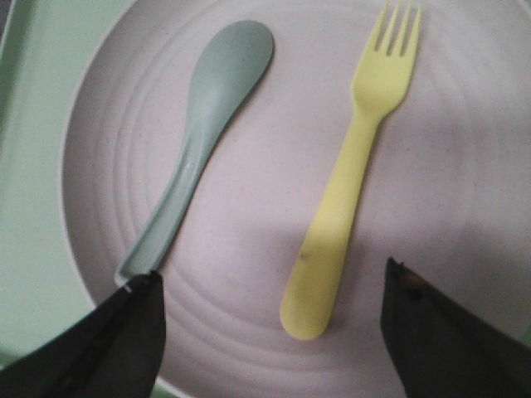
[request] Which way must the camera pan, left or right, for the fork seen at (382, 76) to leave the frame without ever passing the middle?
A) left B) right
[reply] A
[request] To swap the places of the small teal-green utensil seen at (235, 60) and the fork seen at (382, 76), which way in the image must the fork seen at (382, 76) move, left or right?
A) right B) left
[reply] B
